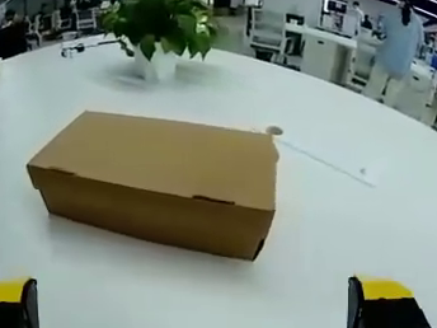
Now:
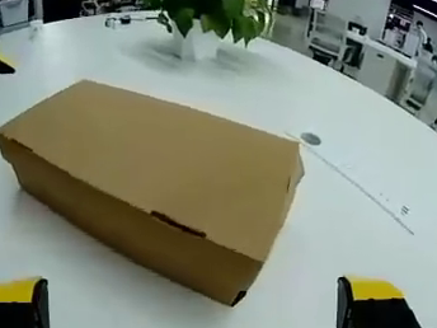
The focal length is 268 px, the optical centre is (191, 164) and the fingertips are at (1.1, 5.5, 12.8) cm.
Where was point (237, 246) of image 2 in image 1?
[254, 205]
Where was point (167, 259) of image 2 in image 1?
[200, 233]
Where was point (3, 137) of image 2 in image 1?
[37, 169]
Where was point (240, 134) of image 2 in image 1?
[220, 134]
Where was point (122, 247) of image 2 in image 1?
[154, 236]
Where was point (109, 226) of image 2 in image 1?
[142, 221]
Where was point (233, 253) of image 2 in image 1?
[253, 211]
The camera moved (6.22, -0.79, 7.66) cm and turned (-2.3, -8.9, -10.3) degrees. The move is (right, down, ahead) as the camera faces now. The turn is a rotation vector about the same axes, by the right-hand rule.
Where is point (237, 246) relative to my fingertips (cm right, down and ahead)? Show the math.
In image 1: (254, 205)
Lens distortion: small
With the camera's turn undone = (254, 205) rotated by (2.3, 8.9, 10.3) degrees = (291, 211)
Disparity in x = 291 − 237 = 54 px
Pixels from centre = 291 − 191 = 100 px
Depth = (focal length × move right − pixels from centre × move ahead) / disparity = (268 × 6.22 − 100 × 7.66) / 54 = (1666.96 − 766) / 54 = 900.96 / 54 = 16.7 cm
Right of the camera ≈ 3.0 cm
Down from the camera ≈ 5.4 cm
From the fingertips = (right, down, depth) − fingertips = (3.0, 5.4, 16.7) − (1.1, 5.5, 12.8) = (1.9, -0.1, 3.9) cm
Would closing now pinch that exact spot? no
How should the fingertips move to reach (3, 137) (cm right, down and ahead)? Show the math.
In image 1: (37, 169)
Lens distortion: too large to triangulate
Depth ≈ 23.6 cm
Right of the camera ≈ -20.4 cm
Down from the camera ≈ -2.8 cm
From the fingertips = (right, down, depth) − fingertips = (-20.4, -2.8, 23.6) − (1.1, 5.5, 12.8) = (-21.5, -8.3, 10.8) cm
Would closing now pinch that exact spot? no
